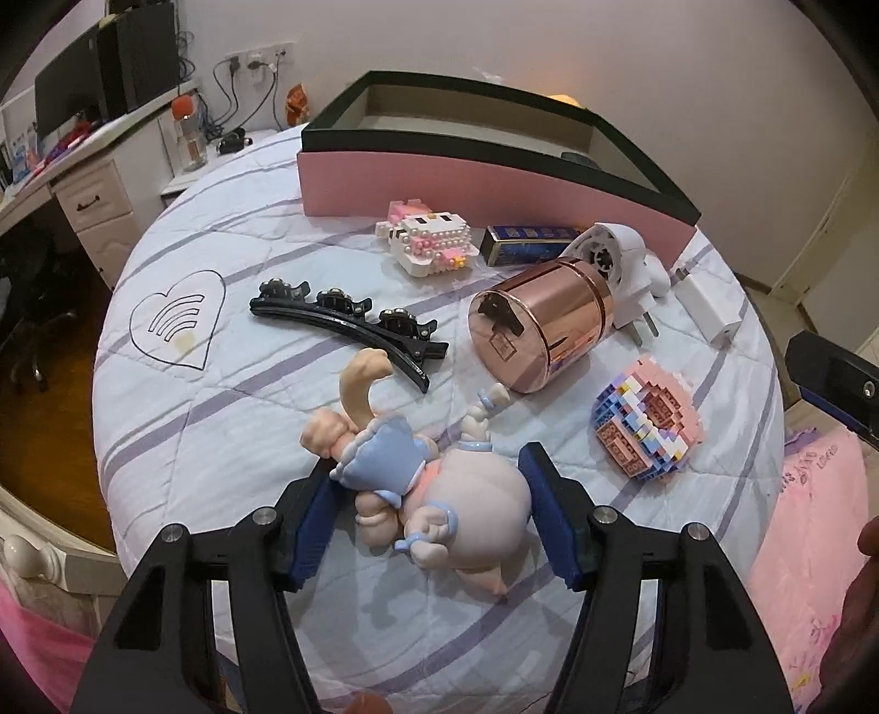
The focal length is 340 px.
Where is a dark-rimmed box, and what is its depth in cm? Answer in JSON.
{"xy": [477, 150], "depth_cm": 16.3}
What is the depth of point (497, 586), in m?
0.084
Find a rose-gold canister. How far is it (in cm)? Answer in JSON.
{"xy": [538, 321], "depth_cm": 11.6}
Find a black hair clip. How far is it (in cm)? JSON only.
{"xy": [398, 333], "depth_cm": 14.3}
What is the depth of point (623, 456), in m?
0.122
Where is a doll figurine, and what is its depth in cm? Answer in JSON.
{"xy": [462, 504], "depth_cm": 8.7}
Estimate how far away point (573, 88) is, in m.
0.838
